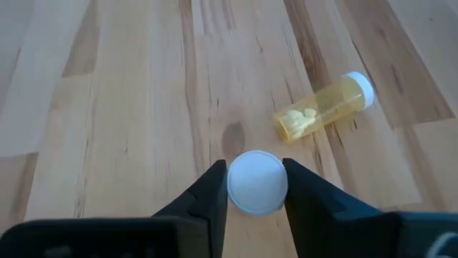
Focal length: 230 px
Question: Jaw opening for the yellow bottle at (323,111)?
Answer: approximately 2.5 cm

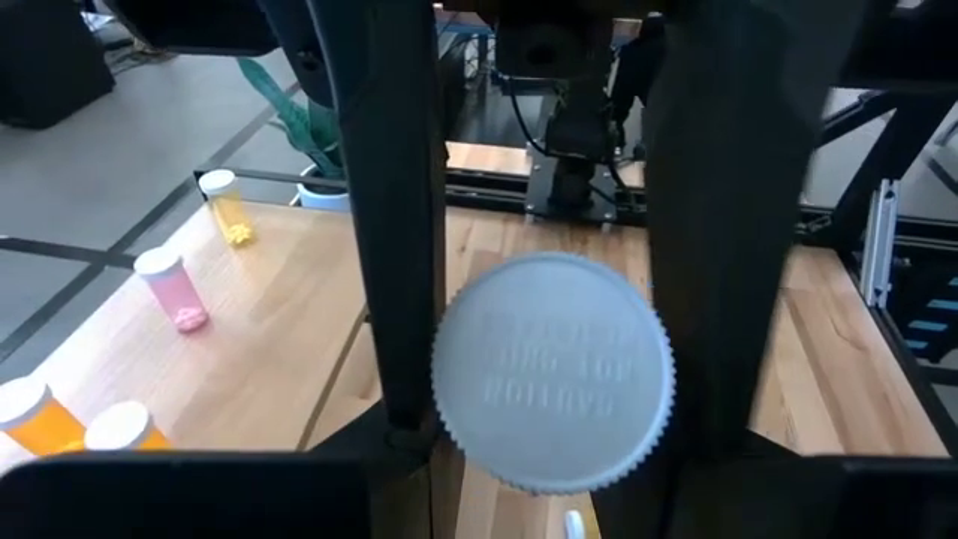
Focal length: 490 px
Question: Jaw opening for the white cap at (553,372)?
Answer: approximately 3.1 cm

